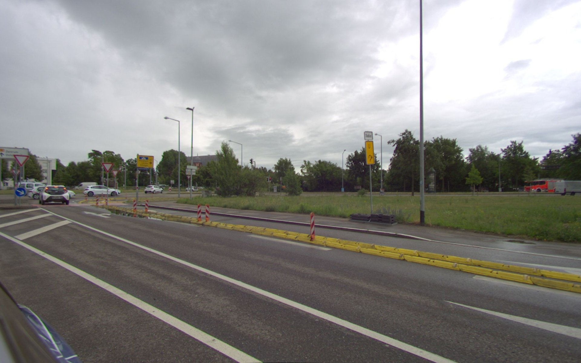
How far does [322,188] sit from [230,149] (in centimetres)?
4807

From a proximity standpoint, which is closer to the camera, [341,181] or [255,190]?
[255,190]

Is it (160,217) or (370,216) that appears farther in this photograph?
(160,217)

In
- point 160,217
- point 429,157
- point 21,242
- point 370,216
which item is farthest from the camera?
point 429,157

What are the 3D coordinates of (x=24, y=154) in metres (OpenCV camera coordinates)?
(-19.54, -1.89, 22.56)

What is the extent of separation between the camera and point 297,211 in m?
15.6

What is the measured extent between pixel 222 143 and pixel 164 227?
78.4ft

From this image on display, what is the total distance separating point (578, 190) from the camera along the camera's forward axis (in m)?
51.7

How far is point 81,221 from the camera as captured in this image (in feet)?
41.0

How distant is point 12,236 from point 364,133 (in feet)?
39.0

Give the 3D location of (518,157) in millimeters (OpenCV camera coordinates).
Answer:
(58168, -5520, 75397)

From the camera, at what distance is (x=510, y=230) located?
30.5 ft

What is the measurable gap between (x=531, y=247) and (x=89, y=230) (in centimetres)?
1376

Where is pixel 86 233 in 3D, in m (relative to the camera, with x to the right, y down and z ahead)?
(-5.95, 1.56, 9.02)

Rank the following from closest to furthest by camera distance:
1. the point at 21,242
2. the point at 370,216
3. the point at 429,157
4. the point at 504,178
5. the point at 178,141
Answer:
1. the point at 21,242
2. the point at 370,216
3. the point at 178,141
4. the point at 429,157
5. the point at 504,178

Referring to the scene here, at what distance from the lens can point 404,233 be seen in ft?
30.5

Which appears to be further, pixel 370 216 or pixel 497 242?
pixel 370 216

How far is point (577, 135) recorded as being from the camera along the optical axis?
2003 inches

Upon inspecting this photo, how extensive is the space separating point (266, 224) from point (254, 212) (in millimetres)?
4426

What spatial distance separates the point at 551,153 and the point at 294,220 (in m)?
94.0

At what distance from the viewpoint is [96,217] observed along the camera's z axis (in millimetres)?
14161

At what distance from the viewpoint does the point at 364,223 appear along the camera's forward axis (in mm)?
11581

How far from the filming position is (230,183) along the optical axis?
32.6 meters
